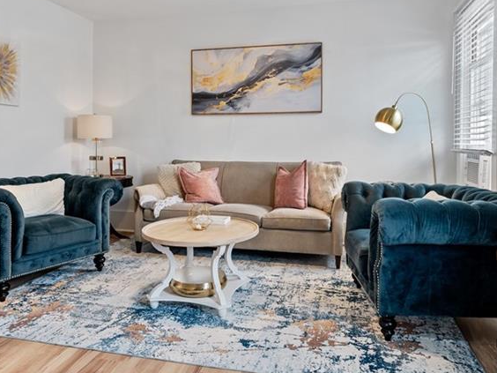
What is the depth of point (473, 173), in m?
3.502
